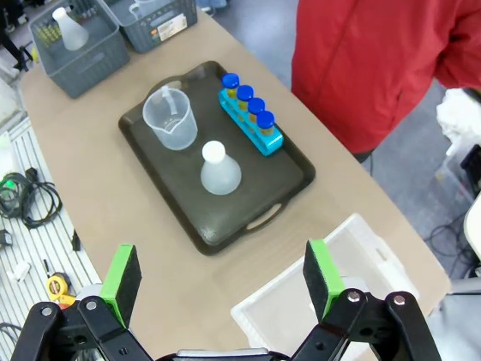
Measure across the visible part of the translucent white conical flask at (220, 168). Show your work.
True size ~ 7.1 cm
Opposite edges: (202, 168), (239, 168)
Size in pixels = 239 - 202 = 37 px
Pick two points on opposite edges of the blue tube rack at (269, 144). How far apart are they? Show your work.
True size ~ 17.4 cm
Opposite edges: (221, 92), (278, 149)
Size in pixels = sqrt((278 - 221)**2 + (149 - 92)**2) = 81 px
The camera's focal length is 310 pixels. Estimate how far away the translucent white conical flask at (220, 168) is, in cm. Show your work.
Distance from the camera = focal length * true size / size in pixels = 310 * 7.1 / 37 = 59.5 cm
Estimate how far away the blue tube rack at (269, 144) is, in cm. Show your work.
Distance from the camera = focal length * true size / size in pixels = 310 * 17.4 / 81 = 66.6 cm
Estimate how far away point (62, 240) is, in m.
0.785
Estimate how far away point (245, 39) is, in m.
1.964
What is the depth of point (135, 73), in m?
0.798
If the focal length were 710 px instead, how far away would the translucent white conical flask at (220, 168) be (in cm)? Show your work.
Distance from the camera = focal length * true size / size in pixels = 710 * 7.1 / 37 = 136.2 cm
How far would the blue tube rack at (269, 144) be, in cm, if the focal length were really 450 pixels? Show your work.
Distance from the camera = focal length * true size / size in pixels = 450 * 17.4 / 81 = 96.7 cm
